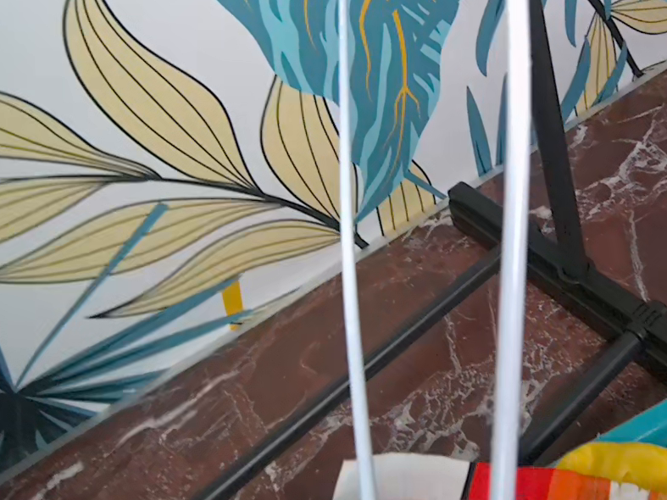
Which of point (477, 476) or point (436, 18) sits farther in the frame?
point (436, 18)

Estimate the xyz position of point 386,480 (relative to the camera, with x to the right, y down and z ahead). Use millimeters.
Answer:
(29, 104, 290)

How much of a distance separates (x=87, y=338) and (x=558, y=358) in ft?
1.538

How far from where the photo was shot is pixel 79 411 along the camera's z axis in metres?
0.704

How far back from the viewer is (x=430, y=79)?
2.071ft

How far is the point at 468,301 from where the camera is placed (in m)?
0.552

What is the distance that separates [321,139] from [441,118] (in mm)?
143

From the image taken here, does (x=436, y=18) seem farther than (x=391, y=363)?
Yes

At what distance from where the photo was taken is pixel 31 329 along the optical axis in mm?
647

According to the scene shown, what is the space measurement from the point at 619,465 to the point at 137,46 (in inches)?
19.38

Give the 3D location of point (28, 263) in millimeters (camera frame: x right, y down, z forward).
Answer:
(-260, 7, 616)

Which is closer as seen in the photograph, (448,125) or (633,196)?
(633,196)

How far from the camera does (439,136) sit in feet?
2.194

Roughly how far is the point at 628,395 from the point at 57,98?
1.718 ft

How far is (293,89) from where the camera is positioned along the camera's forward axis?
0.600 metres

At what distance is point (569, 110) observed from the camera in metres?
0.700

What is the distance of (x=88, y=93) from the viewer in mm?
557
